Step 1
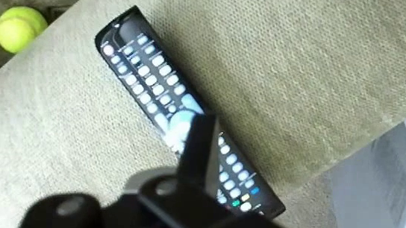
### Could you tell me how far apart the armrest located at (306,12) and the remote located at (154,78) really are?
13.2 centimeters

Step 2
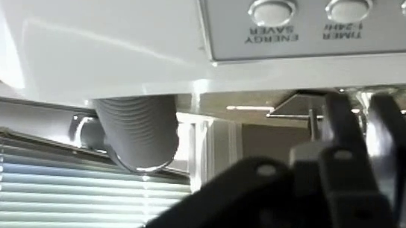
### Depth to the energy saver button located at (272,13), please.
17.8 centimeters

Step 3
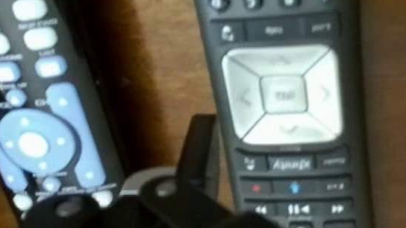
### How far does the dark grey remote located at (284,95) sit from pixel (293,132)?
1.3 centimeters

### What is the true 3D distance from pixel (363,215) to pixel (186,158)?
8.2 centimeters

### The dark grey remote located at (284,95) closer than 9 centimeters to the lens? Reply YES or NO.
NO

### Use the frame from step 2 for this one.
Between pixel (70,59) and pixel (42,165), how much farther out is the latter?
98.5 centimeters

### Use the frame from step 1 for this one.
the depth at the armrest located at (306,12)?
43.1 centimeters

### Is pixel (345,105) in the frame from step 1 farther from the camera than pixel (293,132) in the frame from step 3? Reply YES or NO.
YES

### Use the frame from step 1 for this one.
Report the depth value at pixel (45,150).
52.1 centimeters

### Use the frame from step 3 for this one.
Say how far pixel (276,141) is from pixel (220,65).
3.1 centimeters

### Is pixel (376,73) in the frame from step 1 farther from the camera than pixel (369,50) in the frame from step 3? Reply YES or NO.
YES

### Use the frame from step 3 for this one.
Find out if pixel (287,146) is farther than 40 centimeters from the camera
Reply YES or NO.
NO

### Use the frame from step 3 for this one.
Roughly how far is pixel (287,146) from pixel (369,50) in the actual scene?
4.2 centimeters

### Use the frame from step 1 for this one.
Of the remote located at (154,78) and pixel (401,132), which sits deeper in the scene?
pixel (401,132)

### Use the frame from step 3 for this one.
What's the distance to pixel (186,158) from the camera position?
13.3 centimeters

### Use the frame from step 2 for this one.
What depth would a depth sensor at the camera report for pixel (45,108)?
121.5 centimeters

